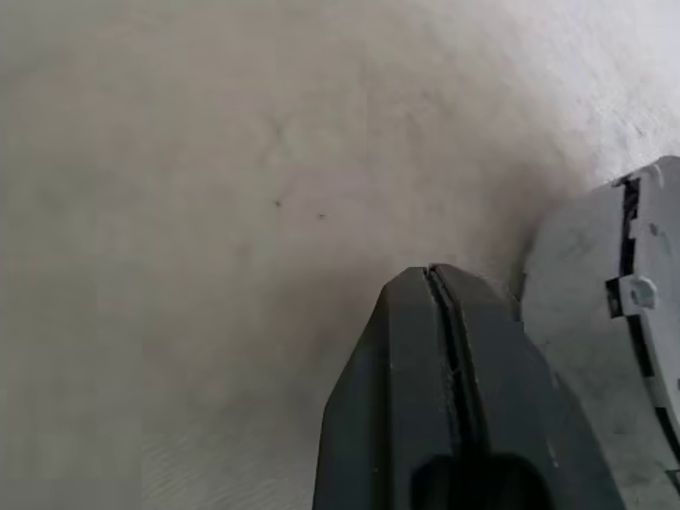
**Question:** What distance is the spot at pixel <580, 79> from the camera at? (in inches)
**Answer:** 8 in

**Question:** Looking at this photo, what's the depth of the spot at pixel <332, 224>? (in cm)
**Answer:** 11 cm

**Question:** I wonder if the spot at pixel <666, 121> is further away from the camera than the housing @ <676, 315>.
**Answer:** yes

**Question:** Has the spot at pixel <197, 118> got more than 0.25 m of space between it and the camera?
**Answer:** no

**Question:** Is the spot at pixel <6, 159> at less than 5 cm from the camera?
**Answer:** no

